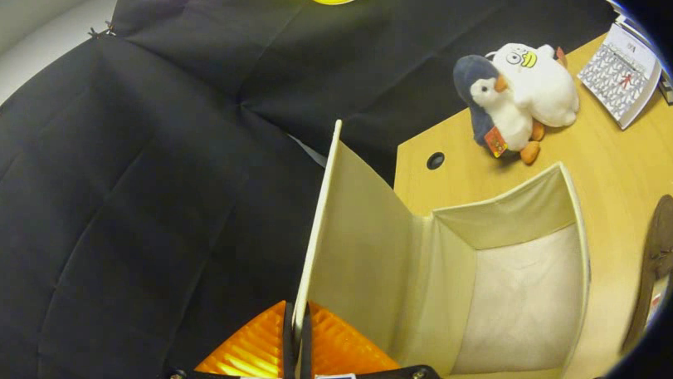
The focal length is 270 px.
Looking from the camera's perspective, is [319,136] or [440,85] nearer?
[440,85]

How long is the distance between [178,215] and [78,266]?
0.342 m

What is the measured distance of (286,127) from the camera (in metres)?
0.947

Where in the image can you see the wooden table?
(621, 161)

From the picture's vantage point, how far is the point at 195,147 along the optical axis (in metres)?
0.746

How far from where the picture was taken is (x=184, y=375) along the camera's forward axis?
5.7 centimetres

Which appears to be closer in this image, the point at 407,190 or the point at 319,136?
the point at 407,190

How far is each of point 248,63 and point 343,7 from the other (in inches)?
14.64

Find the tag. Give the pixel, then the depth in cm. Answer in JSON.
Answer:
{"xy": [494, 142], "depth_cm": 41.0}

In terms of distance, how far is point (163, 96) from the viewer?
2.322 feet

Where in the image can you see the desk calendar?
(621, 74)

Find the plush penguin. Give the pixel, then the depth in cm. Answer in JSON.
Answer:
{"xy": [492, 103], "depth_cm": 37.8}

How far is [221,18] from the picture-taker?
0.630 m

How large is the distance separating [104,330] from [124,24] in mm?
1210

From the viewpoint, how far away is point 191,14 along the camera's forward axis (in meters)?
0.611

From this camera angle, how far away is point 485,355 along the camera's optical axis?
269 mm

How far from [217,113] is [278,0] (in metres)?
0.472

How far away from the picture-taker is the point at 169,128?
2.312ft

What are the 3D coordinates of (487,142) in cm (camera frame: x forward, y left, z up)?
(41.0, -26.1, 9.2)

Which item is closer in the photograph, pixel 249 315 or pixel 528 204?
pixel 528 204

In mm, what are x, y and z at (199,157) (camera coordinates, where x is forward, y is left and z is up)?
(747, 411, 115)
